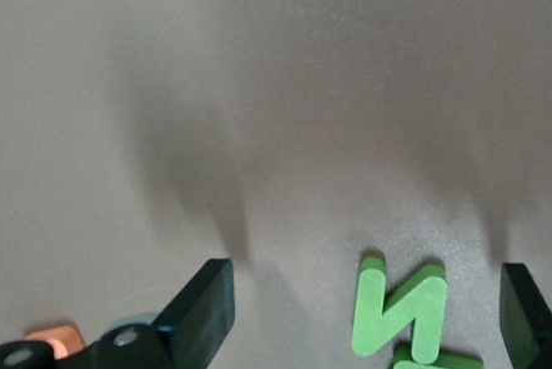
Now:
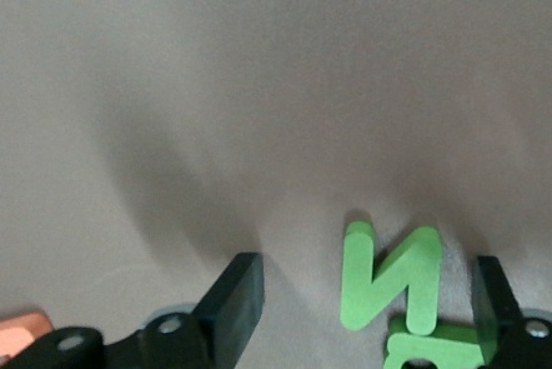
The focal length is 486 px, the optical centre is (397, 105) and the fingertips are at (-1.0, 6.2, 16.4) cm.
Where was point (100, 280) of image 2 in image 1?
[129, 298]
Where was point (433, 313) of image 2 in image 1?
[437, 344]
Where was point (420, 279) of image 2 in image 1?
[426, 313]
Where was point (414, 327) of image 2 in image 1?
[418, 355]
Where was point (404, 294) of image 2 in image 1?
[410, 326]
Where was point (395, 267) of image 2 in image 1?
[404, 301]
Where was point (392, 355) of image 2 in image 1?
out of view
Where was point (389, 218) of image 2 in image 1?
[400, 255]
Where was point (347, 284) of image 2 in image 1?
[360, 315]
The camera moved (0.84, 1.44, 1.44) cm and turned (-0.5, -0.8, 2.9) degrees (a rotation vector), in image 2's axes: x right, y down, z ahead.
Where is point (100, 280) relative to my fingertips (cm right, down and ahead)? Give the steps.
Match in image 1: (129, 298)
Lens distortion: small
Corrected for the turn = (129, 298) rotated by (0.5, 0.8, -2.9) degrees = (149, 305)
Disparity in x = 149 - 100 = 49 px
Pixels from centre = 149 - 397 = -248 px
Depth = (focal length × move right - pixels from centre × move ahead) / disparity = (486 × 0.84 - (-248) × 1.44) / 49 = (408.24 - (-357.12)) / 49 = 765.36 / 49 = 15.6 cm
Right of the camera ≈ -9.7 cm
Down from the camera ≈ 5.7 cm
From the fingertips = (right, down, depth) - fingertips = (-9.7, 5.7, 15.6) - (-1.0, 6.2, 16.4) = (-8.7, -0.5, -0.8) cm
Is that point where the fingertips would close? no
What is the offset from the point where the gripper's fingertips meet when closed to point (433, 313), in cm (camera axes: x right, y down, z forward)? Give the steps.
Match in image 1: (437, 344)
Lens distortion: small
Corrected for the turn = (437, 344) rotated by (0.5, 0.8, -2.9) degrees = (456, 337)
Disparity in y = 337 - 313 = 24 px
Pixels from centre = 337 - 105 = 232 px
Depth = (focal length × move down - pixels from centre × move ahead) / disparity = (486 × 1.44 - 232 × 1.44) / 24 = (699.84 - 334.08) / 24 = 365.76 / 24 = 15.2 cm
Right of the camera = (x - centre x) × depth / focal length = (433 - 397) × 15.2 / 486 = 1.1 cm
Down from the camera = (y - centre y) × depth / focal length = (313 - 105) × 15.2 / 486 = 6.5 cm
From the fingertips = (right, down, depth) - fingertips = (1.1, 6.5, 15.2) - (-1.0, 6.2, 16.4) = (2.1, 0.3, -1.2) cm
Is that point where the fingertips would close? maybe
